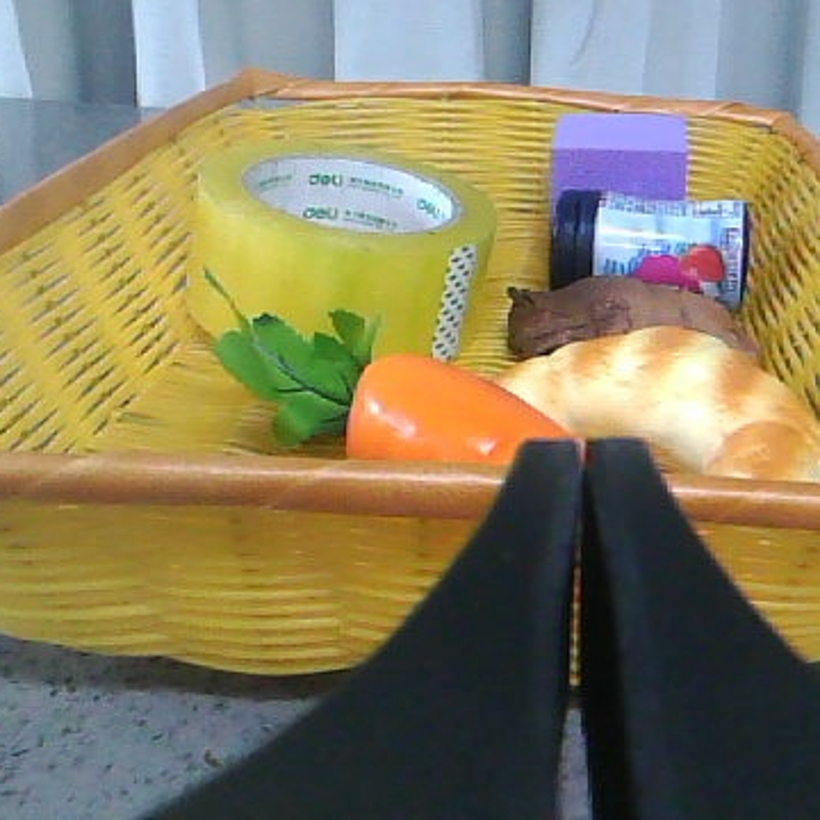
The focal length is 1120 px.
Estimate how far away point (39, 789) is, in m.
0.23
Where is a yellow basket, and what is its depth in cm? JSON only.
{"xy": [85, 474], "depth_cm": 19.5}
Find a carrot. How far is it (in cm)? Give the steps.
Position in the image: (452, 408)
Opposite edges: (353, 405), (548, 418)
Apparent span = √((548 − 353)² + (418 − 405)²) = 195 px
Physical span ≈ 5.3 cm
Depth = focal length × physical span / apparent span = 1120 × 5.3 / 195 = 30.4 cm
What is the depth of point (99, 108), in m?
0.71
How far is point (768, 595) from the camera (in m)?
0.23
